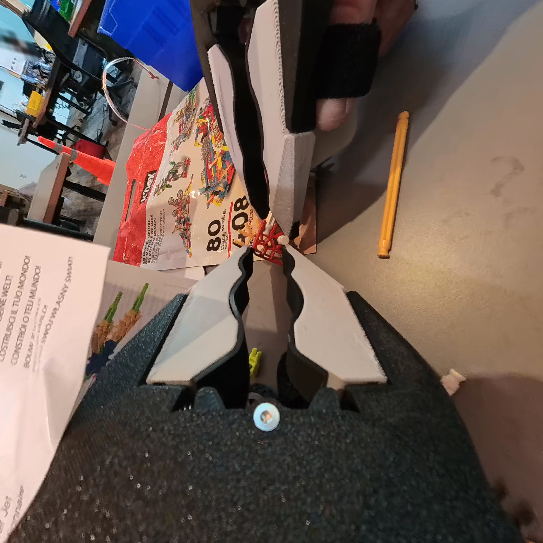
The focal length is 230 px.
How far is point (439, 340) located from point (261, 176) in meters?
0.14

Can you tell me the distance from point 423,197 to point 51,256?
159 millimetres

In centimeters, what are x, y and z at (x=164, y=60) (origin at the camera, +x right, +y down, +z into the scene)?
(-13.3, -26.1, 28.2)

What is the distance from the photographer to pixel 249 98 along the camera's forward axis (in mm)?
129

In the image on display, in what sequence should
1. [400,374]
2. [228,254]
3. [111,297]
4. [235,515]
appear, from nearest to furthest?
[235,515] < [400,374] < [111,297] < [228,254]

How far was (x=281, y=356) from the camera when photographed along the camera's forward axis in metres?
0.15

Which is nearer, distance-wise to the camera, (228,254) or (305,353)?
(305,353)

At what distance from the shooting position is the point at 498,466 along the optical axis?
90 millimetres

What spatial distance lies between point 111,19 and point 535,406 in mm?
468

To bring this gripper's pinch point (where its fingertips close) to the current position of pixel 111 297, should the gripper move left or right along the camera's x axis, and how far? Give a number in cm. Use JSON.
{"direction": "left", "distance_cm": 9.3}

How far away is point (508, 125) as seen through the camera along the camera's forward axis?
0.11 metres

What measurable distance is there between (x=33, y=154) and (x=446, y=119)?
21.602 ft

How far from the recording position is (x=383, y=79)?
0.499 ft

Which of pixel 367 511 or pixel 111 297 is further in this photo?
pixel 111 297

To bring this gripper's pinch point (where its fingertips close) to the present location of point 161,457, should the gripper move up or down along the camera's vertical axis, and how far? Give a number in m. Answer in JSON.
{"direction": "down", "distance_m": 0.052}

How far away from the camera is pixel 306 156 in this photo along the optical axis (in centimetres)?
11.2

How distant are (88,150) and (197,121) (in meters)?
4.16

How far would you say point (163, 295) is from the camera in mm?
143

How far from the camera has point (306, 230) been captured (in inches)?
6.44

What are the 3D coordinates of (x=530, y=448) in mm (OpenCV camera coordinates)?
(98, 67, 86)

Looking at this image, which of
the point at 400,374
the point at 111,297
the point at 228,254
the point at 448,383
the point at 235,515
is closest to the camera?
the point at 235,515

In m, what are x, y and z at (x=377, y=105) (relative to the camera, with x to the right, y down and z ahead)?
(0.070, -0.110, 0.151)

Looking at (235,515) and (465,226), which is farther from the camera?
(465,226)

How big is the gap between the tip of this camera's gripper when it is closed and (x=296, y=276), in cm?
5.2

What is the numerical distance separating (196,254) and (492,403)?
0.744 ft

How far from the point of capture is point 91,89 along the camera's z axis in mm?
2876

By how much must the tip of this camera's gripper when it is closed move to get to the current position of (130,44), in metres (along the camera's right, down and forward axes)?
(-0.163, -0.247, 0.112)
